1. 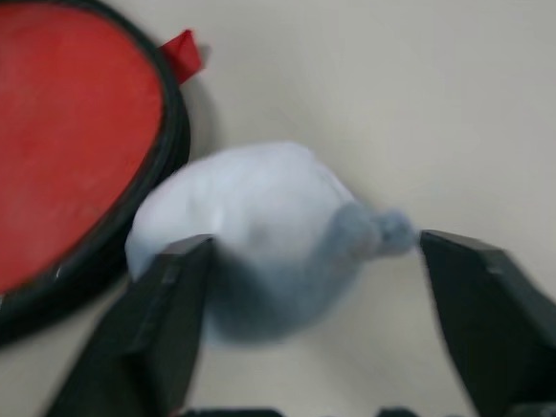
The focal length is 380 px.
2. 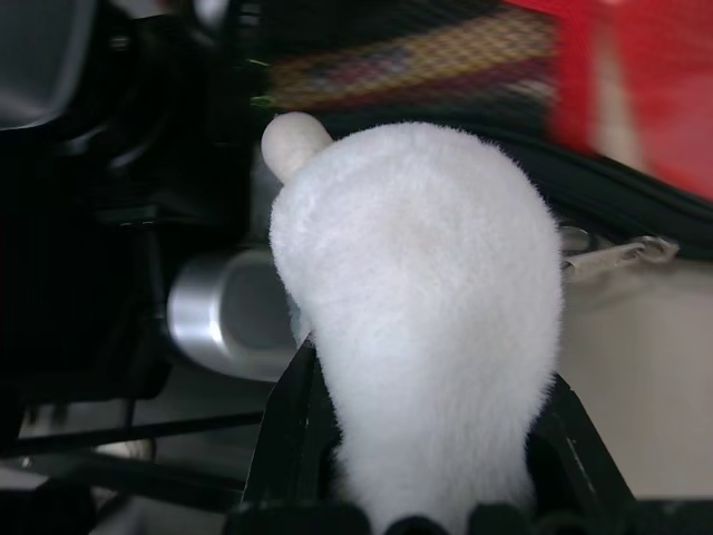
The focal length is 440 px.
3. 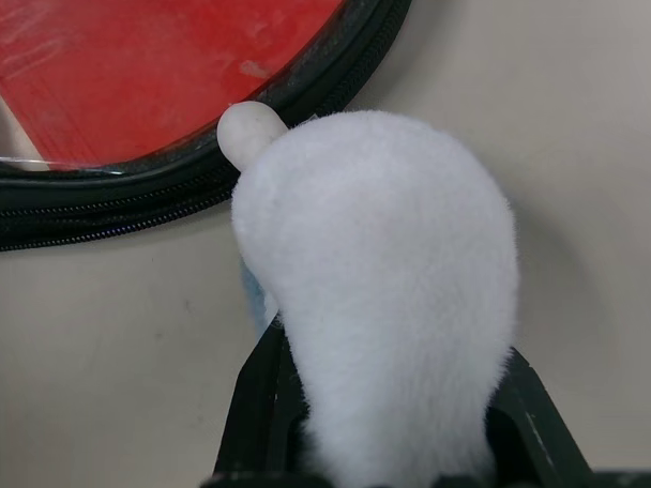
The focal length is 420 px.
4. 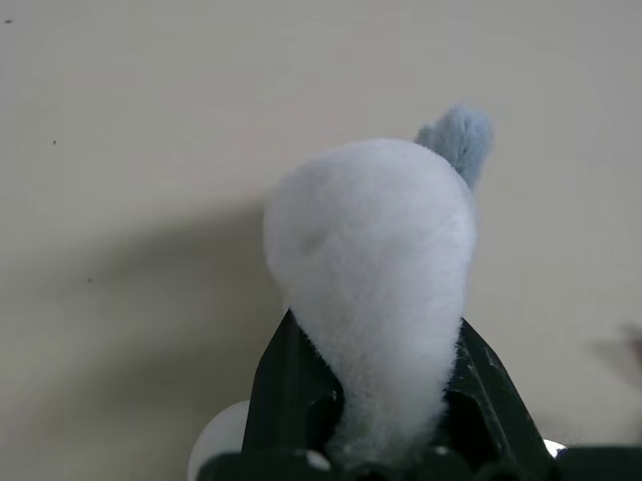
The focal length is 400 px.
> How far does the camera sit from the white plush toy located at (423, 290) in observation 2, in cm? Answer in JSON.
{"estimate_cm": 5.8}
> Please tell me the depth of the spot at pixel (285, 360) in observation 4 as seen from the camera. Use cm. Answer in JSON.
{"estimate_cm": 6.5}
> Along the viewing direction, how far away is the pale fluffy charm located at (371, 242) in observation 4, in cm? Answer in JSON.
{"estimate_cm": 6.2}
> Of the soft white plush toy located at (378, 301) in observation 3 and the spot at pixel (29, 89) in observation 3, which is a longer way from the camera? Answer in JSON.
{"estimate": "spot at pixel (29, 89) in observation 3"}
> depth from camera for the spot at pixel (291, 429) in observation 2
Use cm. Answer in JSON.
{"estimate_cm": 6.3}
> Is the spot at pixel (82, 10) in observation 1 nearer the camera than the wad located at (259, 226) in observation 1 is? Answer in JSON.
{"estimate": false}
